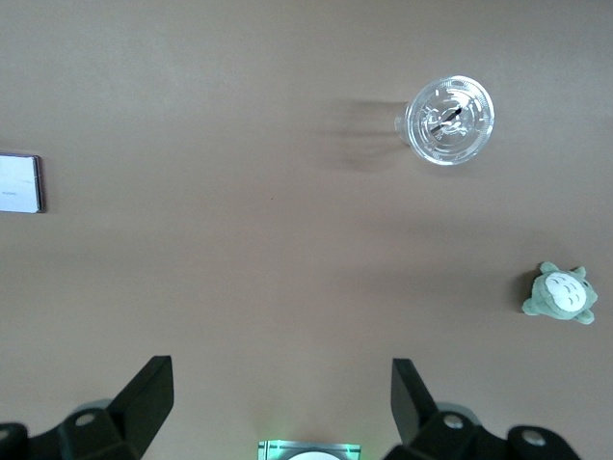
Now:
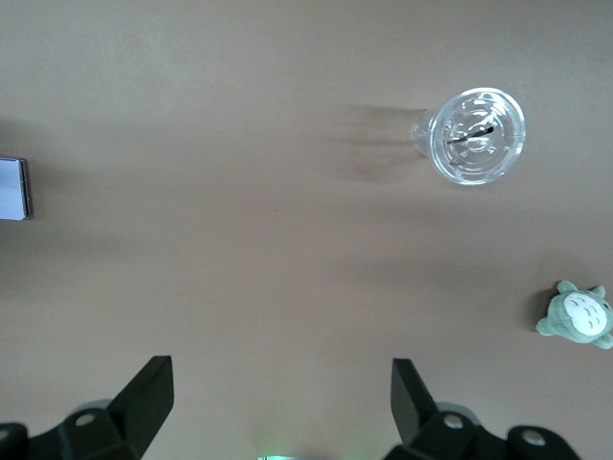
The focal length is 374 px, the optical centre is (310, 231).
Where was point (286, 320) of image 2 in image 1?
[283, 305]
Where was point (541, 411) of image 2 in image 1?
[531, 391]
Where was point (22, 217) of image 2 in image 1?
[35, 210]
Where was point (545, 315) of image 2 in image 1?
[529, 296]
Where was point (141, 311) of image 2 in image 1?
[146, 299]
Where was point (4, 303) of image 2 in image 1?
[17, 293]
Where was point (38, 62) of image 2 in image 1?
[51, 66]
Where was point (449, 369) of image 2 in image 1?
[441, 351]
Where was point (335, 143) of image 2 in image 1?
[325, 135]
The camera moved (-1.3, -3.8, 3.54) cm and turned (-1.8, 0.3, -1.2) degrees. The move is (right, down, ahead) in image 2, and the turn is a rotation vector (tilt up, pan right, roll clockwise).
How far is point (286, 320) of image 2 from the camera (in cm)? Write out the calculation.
In image 1: (283, 305)
Lens distortion: small
Without the rotation = (283, 305) rotated by (1.8, -0.3, 1.2) degrees = (280, 292)
Shift in y = 292 − 320 = -28 px
Pixels from centre = 292 − 231 = 61 px
Depth = (focal length × move down − pixels from centre × move ahead) / shift = (374 × (-3.8) − 61 × 3.54) / (-28) = (-1421.2 − 215.94) / (-28) = -1637.14 / (-28) = 58.5 cm
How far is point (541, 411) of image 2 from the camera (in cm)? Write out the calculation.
In image 1: (531, 391)
Lens distortion: small
Without the rotation = (531, 391) rotated by (1.8, -0.3, 1.2) degrees = (522, 381)
Shift in y = 381 − 411 = -30 px
Pixels from centre = 381 − 231 = 150 px
Depth = (focal length × move down − pixels from centre × move ahead) / shift = (374 × (-3.8) − 150 × 3.54) / (-30) = (-1421.2 − 531) / (-30) = -1952.2 / (-30) = 65.1 cm
